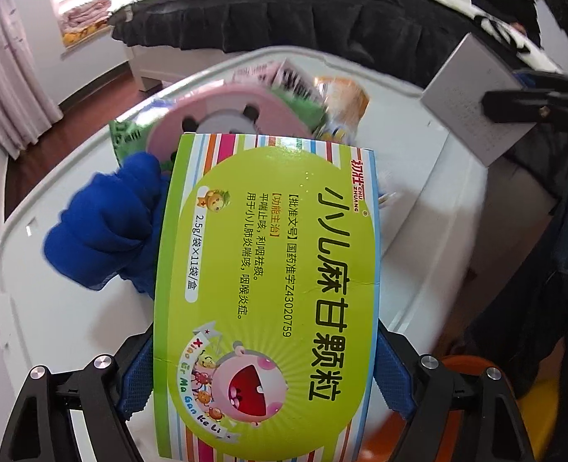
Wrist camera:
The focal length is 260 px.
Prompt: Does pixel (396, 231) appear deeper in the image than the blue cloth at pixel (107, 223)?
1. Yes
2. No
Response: 1.

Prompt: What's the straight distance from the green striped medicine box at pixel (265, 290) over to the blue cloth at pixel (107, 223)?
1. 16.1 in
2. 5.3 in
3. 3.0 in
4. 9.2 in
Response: 3.

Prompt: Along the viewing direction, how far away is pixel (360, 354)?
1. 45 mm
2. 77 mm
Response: 2.

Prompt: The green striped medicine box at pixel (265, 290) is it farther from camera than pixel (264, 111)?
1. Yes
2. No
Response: 2.

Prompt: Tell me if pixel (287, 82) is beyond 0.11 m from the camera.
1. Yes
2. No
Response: 1.

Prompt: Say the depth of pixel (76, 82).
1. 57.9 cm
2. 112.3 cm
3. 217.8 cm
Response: 2.

